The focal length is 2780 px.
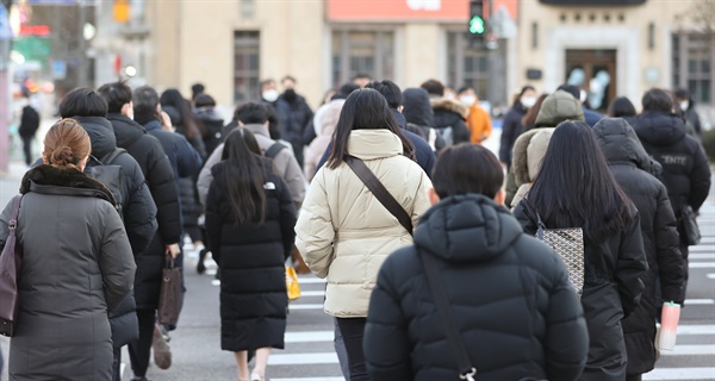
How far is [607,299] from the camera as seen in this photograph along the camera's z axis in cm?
1232

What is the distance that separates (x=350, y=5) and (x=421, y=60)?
2.27m

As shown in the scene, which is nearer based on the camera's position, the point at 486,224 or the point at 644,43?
the point at 486,224

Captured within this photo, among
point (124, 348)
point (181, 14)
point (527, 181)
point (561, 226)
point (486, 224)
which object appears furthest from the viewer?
point (181, 14)

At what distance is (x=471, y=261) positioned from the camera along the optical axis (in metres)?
8.63

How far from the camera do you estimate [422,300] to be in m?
8.77

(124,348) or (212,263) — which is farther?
(212,263)

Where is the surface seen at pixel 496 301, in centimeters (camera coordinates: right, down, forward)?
(43, 35, 871)

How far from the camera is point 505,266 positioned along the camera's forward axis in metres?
8.73

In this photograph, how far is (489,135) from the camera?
34735 millimetres

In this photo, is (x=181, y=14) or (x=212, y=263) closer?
(x=212, y=263)

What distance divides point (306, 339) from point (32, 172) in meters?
10.5

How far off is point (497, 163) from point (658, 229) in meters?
5.53

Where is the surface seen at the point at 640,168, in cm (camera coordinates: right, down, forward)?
(151, -12, 1482)

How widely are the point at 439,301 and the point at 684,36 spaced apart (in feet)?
212

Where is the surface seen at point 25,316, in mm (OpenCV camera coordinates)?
(-1507, 571, 12629)

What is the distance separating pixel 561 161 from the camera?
39.9 ft

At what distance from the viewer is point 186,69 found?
70.0 metres

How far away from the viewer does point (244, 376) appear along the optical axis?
741 inches

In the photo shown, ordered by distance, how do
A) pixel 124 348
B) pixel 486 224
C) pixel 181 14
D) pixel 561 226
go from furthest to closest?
1. pixel 181 14
2. pixel 124 348
3. pixel 561 226
4. pixel 486 224

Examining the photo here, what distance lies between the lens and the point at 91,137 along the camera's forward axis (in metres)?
15.4

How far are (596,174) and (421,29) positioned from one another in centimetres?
5898

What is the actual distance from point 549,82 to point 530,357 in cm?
6301
